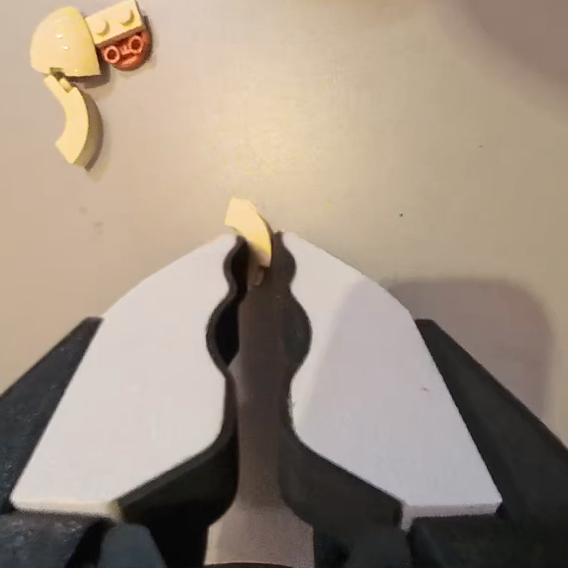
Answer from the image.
### Of the table @ (373,14) and the point at (222,377), is the latter farther from the camera? True or false?
false

### Is the camera more than 0.12 m away from the point at (461,361)? True or false?
false

### Depth of the point at (44,434) from the viewer in m? Roughly is fine. Just the number.
0.07

### Which one is deeper in the image, the point at (376,443) or the point at (391,190)?
point at (391,190)

### Determine whether the point at (148,193) is located at a distance greater than 0.09 m from the camera. True or false?
true

### For this image, determine the depth of the point at (57,135). Give it in m. Roughly is fine. Just the number.
0.15

### Distance between the point at (57,135) and the table @ (373,14) please
Give it in m. Roughly is fine. Just the number.
0.10

### Tell me the distance between the point at (376,443) and the point at (44,434). Give it in m. Roughly is fine. Just the number.
0.05

